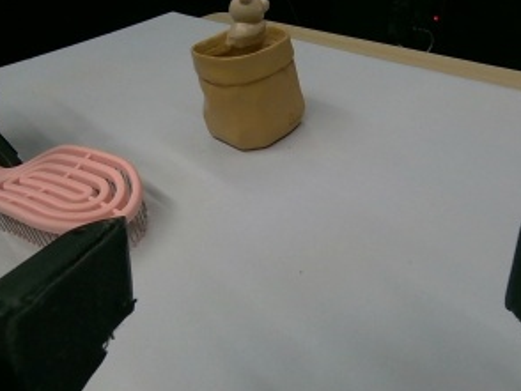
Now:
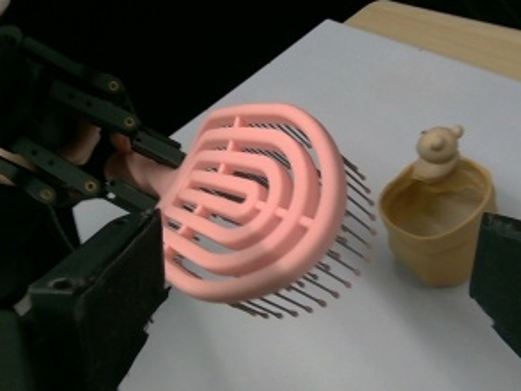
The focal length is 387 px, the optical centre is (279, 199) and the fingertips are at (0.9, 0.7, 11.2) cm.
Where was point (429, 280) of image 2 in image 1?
[241, 138]
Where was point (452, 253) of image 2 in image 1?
[258, 90]
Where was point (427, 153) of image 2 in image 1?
[237, 7]
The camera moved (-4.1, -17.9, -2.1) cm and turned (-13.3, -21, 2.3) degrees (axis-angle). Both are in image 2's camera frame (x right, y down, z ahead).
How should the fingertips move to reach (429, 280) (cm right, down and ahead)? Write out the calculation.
Match in image 1: (241, 138)
Lens distortion: small
With the camera's turn undone = (241, 138) rotated by (13.3, 21, -2.3) degrees = (384, 35)
Parallax in y = 35 - 280 = -245 px
Pixels from centre = 35 - 199 = -164 px
Depth = (focal length * move down - pixels from centre * move ahead) / parallax = (387 * (-17.9) - (-164) * (-2.1)) / (-245) = (-6927.3 - 344.4) / (-245) = -7271.7 / (-245) = 29.7 cm
Right of the camera = (x - centre x) * depth / focal length = (429 - 279) * 29.7 / 387 = 11.5 cm
Down from the camera = (y - centre y) * depth / focal length = (280 - 199) * 29.7 / 387 = 6.2 cm
From the fingertips = (right, down, depth) - fingertips = (11.5, 6.2, 29.7) - (0.9, 0.7, 11.2) = (10.6, 5.5, 18.5) cm
Would closing now pinch that exact spot? no
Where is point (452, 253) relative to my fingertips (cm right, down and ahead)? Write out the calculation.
Match in image 1: (258, 90)
Lens distortion: small
With the camera's turn undone = (258, 90) rotated by (13.3, 21, -2.3) degrees = (403, -27)
Parallax in y = -27 - 253 = -280 px
Pixels from centre = -27 - 199 = -226 px
Depth = (focal length * move down - pixels from centre * move ahead) / parallax = (387 * (-17.9) - (-226) * (-2.1)) / (-280) = (-6927.3 - 474.6) / (-280) = -7401.9 / (-280) = 26.4 cm
Right of the camera = (x - centre x) * depth / focal length = (452 - 279) * 26.4 / 387 = 11.8 cm
Down from the camera = (y - centre y) * depth / focal length = (253 - 199) * 26.4 / 387 = 3.7 cm
From the fingertips = (right, down, depth) - fingertips = (11.8, 3.7, 26.4) - (0.9, 0.7, 11.2) = (10.9, 3.0, 15.2) cm
Would closing now pinch that exact spot? no
